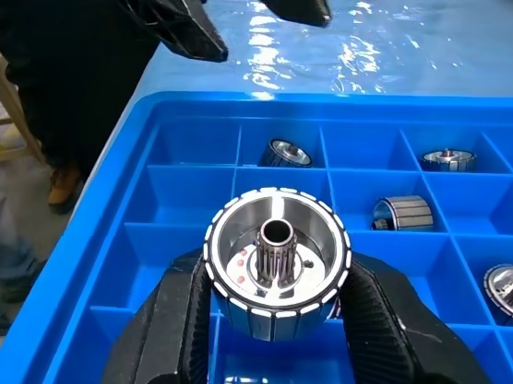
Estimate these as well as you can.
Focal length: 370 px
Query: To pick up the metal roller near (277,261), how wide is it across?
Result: 33 mm
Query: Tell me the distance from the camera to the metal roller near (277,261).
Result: 80 mm
